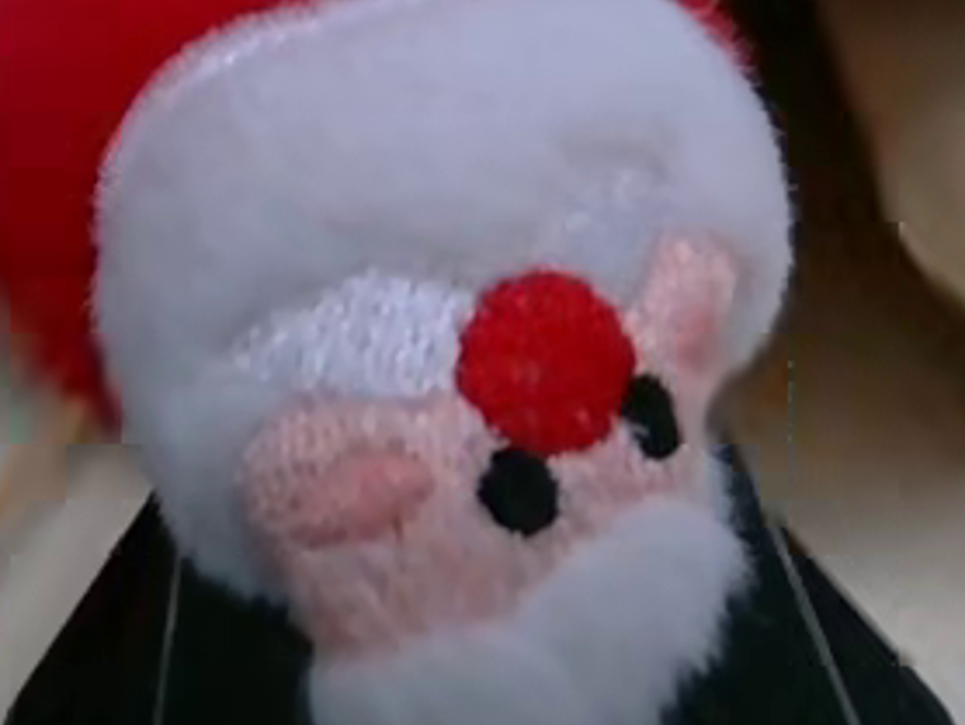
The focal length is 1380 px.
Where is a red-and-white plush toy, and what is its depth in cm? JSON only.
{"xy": [362, 171], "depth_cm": 6.5}
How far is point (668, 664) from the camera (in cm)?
6.2
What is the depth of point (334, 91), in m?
0.067
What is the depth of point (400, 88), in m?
0.067
